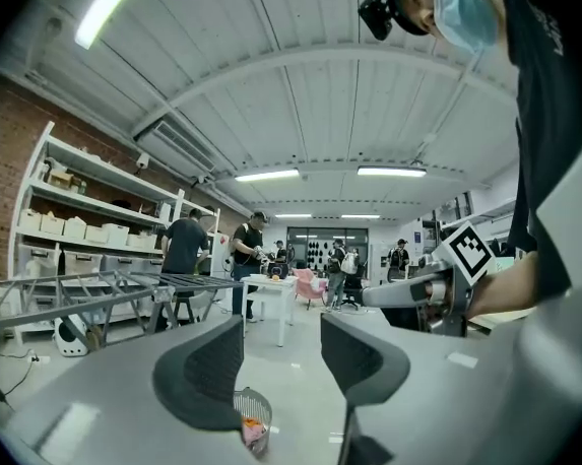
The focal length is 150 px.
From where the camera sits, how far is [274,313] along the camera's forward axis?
8.678 feet

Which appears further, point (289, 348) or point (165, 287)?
point (289, 348)

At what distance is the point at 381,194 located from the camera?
144.66 inches

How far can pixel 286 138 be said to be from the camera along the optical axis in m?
2.210

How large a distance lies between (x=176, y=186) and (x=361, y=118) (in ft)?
10.928

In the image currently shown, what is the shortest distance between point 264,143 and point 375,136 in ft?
5.647

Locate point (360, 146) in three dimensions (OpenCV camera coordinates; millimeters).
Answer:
(1120, -1396, 2218)

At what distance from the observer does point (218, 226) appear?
388.2cm

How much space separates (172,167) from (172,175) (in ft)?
0.583

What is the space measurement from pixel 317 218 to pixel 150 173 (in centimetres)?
487.8

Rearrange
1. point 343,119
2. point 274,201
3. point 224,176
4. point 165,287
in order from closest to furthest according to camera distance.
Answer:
point 165,287
point 343,119
point 224,176
point 274,201

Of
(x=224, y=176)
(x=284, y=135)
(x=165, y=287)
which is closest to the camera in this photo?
(x=165, y=287)

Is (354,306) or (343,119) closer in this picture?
(343,119)

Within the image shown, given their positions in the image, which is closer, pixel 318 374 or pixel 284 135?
pixel 318 374

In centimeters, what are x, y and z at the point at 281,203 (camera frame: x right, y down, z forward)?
(-29.4, -94.4, 493.0)

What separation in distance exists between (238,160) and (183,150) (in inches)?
42.02

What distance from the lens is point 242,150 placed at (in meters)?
2.497

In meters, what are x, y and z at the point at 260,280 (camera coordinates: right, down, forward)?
(-0.357, 0.567, 1.723)

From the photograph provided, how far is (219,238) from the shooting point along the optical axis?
307.7 cm

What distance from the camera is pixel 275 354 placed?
1.342 meters

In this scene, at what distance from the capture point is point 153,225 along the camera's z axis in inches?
80.29

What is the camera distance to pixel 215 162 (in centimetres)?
279.3

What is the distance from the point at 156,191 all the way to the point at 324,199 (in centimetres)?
394.1
